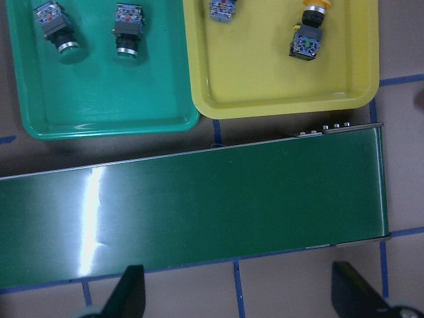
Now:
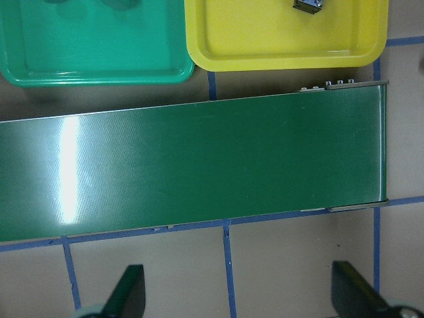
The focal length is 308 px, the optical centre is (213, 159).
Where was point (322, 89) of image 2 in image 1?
[320, 133]
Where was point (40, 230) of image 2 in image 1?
[61, 274]
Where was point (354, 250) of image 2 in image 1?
hidden
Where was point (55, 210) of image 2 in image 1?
[75, 255]
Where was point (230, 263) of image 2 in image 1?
[241, 296]
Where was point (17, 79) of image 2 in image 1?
[39, 134]
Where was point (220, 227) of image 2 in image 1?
[231, 262]
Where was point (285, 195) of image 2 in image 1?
[290, 234]
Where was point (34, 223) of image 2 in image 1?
[55, 268]
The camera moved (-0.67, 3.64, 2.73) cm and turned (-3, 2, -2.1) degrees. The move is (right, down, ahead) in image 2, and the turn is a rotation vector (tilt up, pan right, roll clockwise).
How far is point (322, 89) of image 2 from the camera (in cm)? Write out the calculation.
Same point in image 1: (320, 133)
Lens distortion: small
Without the rotation = (320, 133) rotated by (3, -2, 2.1) degrees = (310, 121)
Disparity in y = 121 - 89 = 32 px
Pixels from centre = 121 - 159 = -38 px
Depth = (focal length * move down - pixels from centre * move ahead) / disparity = (308 * 3.64 - (-38) * 2.73) / 32 = (1121.12 - (-103.74)) / 32 = 1224.86 / 32 = 38.3 cm
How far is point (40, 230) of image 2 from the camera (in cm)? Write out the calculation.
Same point in image 1: (61, 274)
Lens distortion: small
Without the rotation = (61, 274) rotated by (3, -2, 2.1) degrees = (46, 252)
Disparity in y = 252 - 230 = 22 px
Pixels from centre = 252 - 159 = 93 px
Depth = (focal length * move down - pixels from centre * move ahead) / disparity = (308 * 3.64 - 93 * 2.73) / 22 = (1121.12 - 253.89) / 22 = 867.23 / 22 = 39.4 cm
